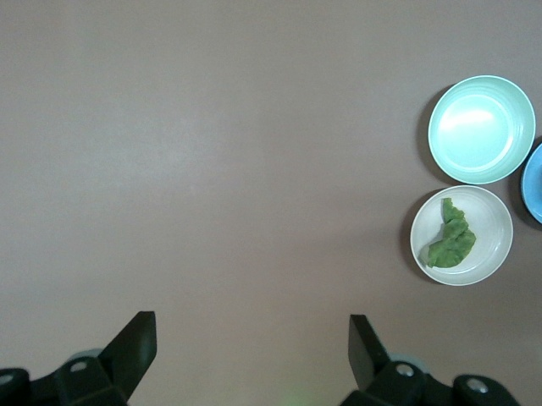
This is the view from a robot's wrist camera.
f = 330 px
Prompt: i need the depth for pixel (x=356, y=70)
I need it in inches. Leave out the unit.
Response: 24.2

Prompt: What's the distance to pixel (x=528, y=226) from the camera position (inches)? Leave out the unit.
Response: 25.6

Prompt: does pixel (x=262, y=85) exceed 40 inches in distance from the camera
Response: Nope

Prompt: So how far is pixel (x=504, y=239) from pixel (x=356, y=70) (inches)? Leave out the unit.
Response: 17.2

Prompt: Give the depth of pixel (x=23, y=130) relative to the camera. I need it in inches. Leave out the unit.
Response: 24.8

Prompt: depth of pixel (x=504, y=239)
I need it in inches. Leave out the unit.
Response: 25.0

